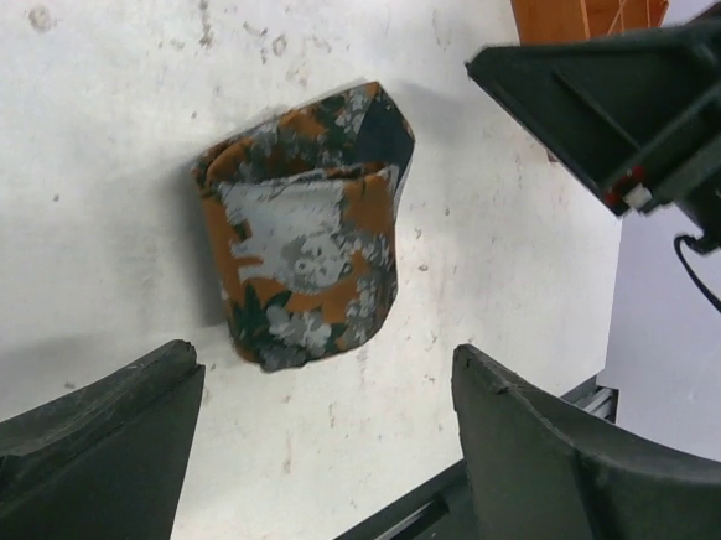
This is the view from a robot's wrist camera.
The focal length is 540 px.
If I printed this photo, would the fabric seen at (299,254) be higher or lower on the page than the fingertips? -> In the photo, the fabric seen at (299,254) appears higher than the fingertips.
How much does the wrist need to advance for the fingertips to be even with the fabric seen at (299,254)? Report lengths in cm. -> Close to 5.3 cm.
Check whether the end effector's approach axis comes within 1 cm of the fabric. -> No.
